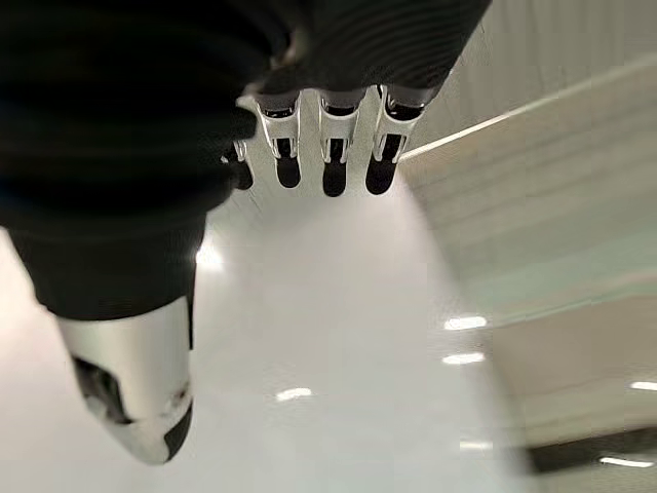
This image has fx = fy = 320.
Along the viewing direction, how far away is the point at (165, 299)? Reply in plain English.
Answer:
From the viewpoint of this photo, the point at (165, 299) is 2.6 in away.
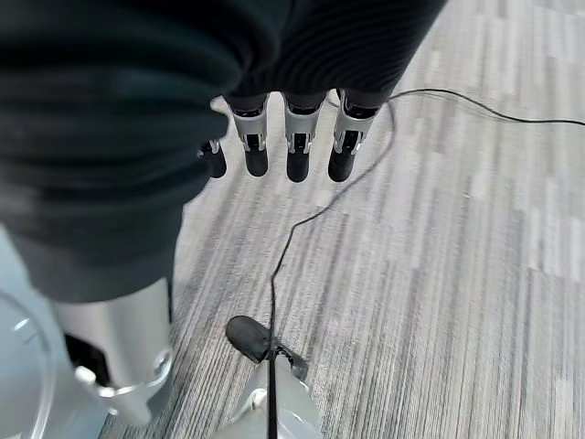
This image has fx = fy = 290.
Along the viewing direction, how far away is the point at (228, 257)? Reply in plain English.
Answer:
From the viewpoint of this photo, the point at (228, 257) is 25.1 in away.
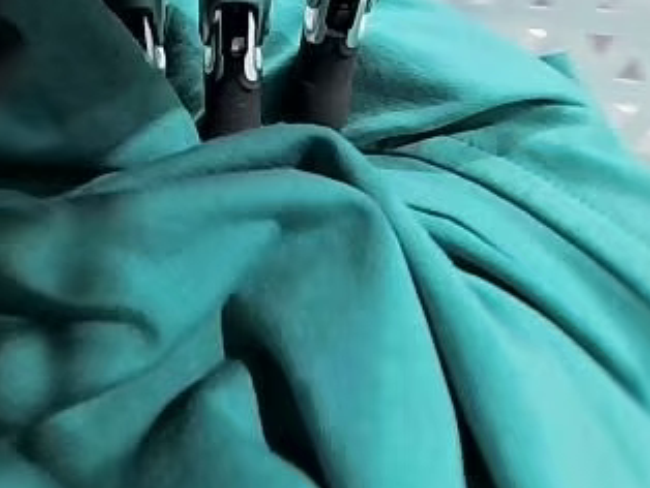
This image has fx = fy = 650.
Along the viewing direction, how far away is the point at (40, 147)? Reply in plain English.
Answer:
From the viewpoint of this photo, the point at (40, 147) is 3.6 in away.
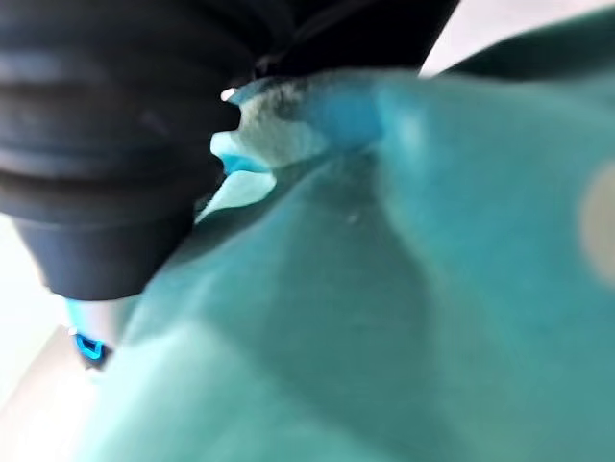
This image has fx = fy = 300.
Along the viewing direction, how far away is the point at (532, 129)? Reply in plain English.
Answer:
From the viewpoint of this photo, the point at (532, 129) is 2.5 in away.
